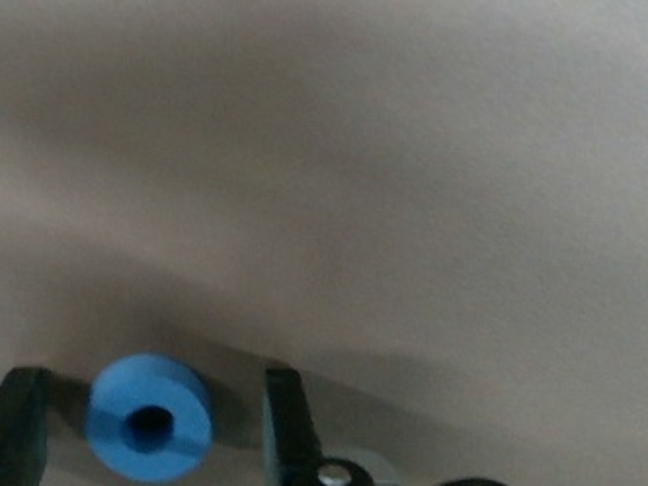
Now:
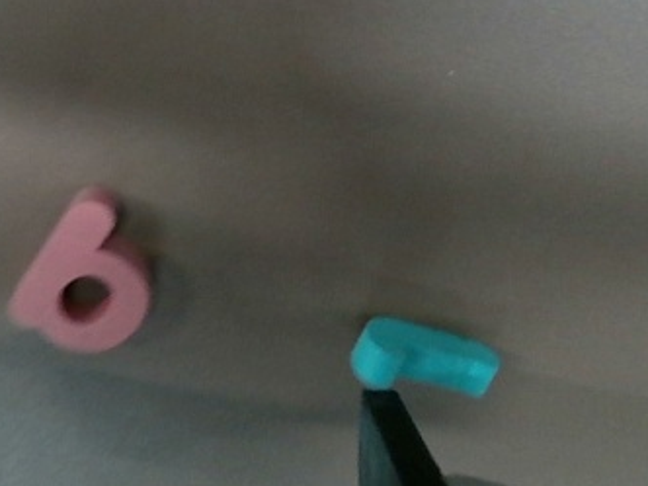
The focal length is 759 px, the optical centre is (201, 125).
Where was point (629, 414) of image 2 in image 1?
out of view
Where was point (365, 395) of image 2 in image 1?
on the gripper
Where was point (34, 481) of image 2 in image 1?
out of view
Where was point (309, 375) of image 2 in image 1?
out of view
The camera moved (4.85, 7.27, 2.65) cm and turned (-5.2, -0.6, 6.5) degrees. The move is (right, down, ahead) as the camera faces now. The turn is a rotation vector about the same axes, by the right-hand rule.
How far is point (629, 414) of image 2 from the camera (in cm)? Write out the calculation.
Same point in image 1: out of view, so can't triangulate
Depth ≈ 17.7 cm
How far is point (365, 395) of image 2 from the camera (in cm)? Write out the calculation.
Same point in image 1: it moves with the camera, so can't triangulate
Depth ≈ 14.6 cm
